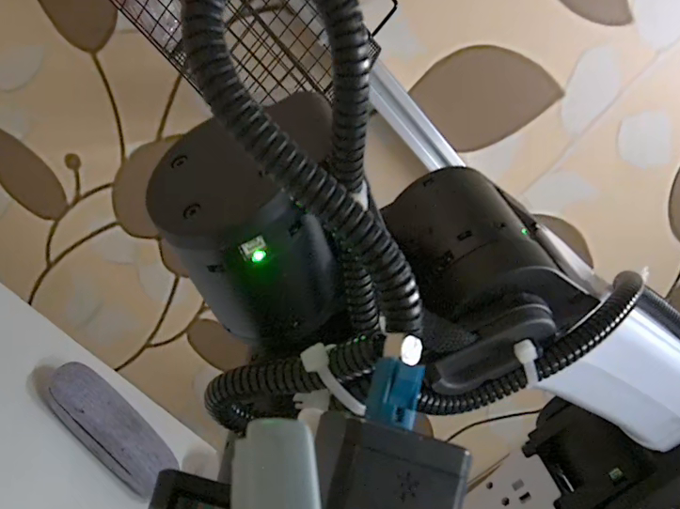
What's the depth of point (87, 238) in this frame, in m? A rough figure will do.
0.71
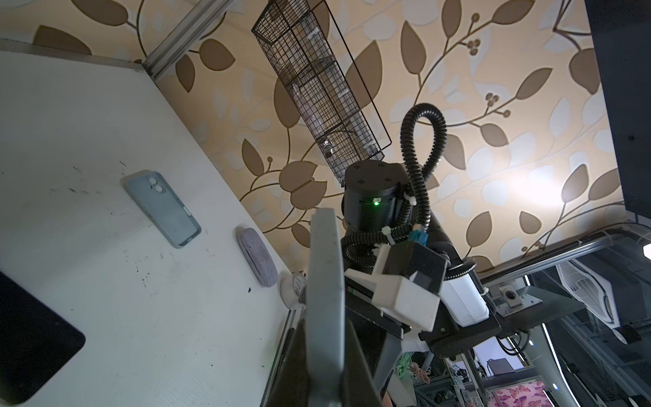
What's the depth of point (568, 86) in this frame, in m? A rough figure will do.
0.54
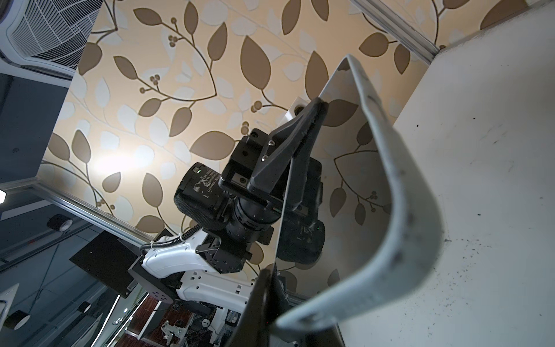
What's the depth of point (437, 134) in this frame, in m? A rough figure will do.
0.43
